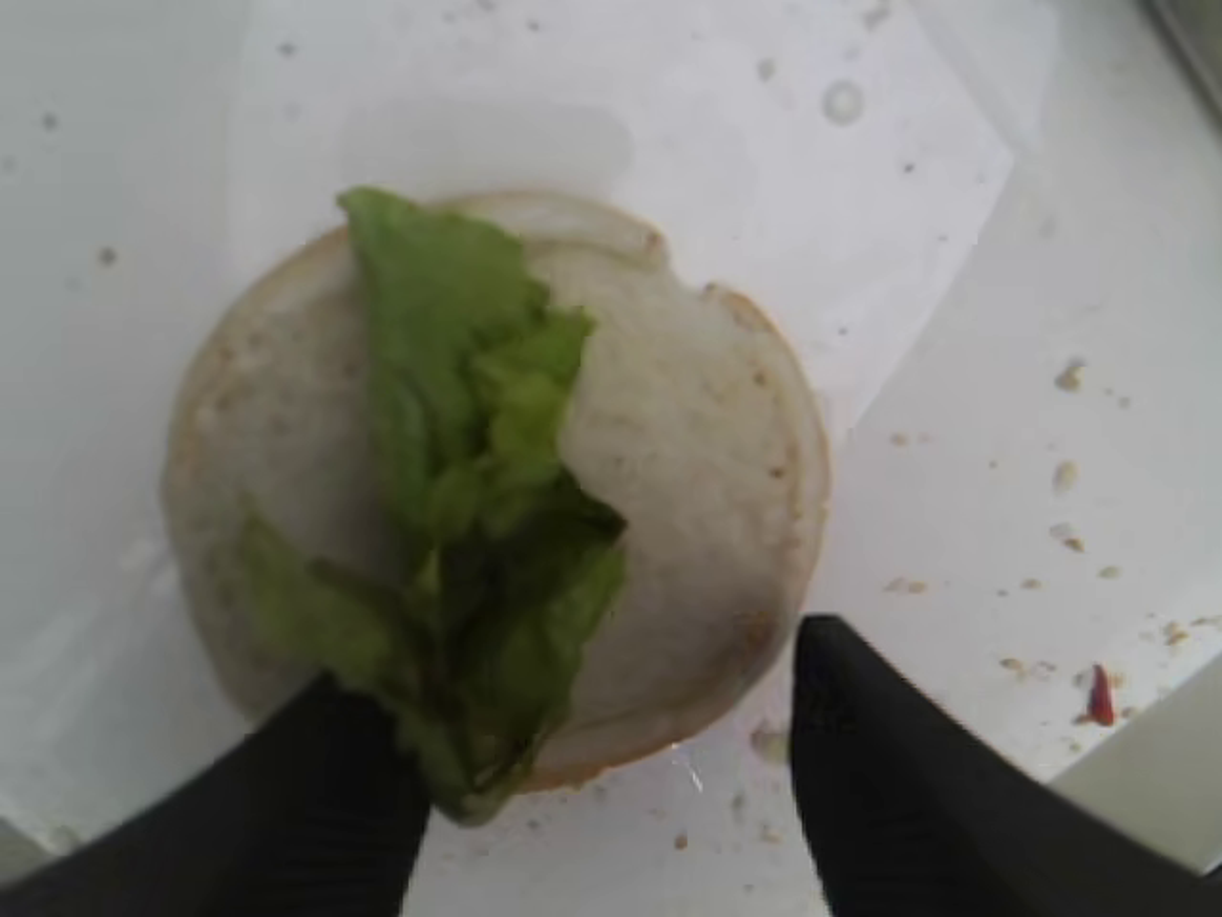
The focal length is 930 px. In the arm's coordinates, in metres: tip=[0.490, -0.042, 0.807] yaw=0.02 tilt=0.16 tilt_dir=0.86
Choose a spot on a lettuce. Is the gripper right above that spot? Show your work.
Lettuce: at (468, 526)
Going straight down, the gripper lands at: (601, 623)
Error right in the image ≈ -0.018 m
Error up in the image ≈ 0.023 m
Image right, in the arm's axes = (cos(yaw), sin(yaw)) = (cos(0.02), sin(0.02)) = (1.000, 0.020)
Image up, in the arm's axes = (-sin(yaw), cos(yaw)) = (-0.020, 1.000)
Move = error right × image right + error up × image up = -0.018 × (1.000, 0.020) + 0.023 × (-0.020, 1.000) = (-0.018, 0.023) m
Target = tip + move = (0.490, -0.042) + (-0.018, 0.023) = (0.472, -0.019) m
Length of the move = √((-0.018)² + 0.023²) = 0.029 m
Lined up (within 0.02 m)? 0.029 ≥ 0.02, so no
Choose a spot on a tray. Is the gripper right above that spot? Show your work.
Tray: at (915, 249)
Going straight down, the gripper lands at: (601, 623)
Error right in the image ≈ 0.048 m
Error up in the image ≈ 0.053 m
Image right, in the arm's axes = (cos(yaw), sin(yaw)) = (cos(0.02), sin(0.02)) = (1.000, 0.020)
Image up, in the arm's axes = (-sin(yaw), cos(yaw)) = (-0.020, 1.000)
Move = error right × image right + error up × image up = 0.048 × (1.000, 0.020) + 0.053 × (-0.020, 1.000) = (0.047, 0.054) m
Target = tip + move = (0.490, -0.042) + (0.047, 0.054) = (0.537, 0.012) m
Length of the move = √(0.047² + 0.054²) = 0.072 m
Lined up (within 0.02 m)? 0.072 ≥ 0.02, so no
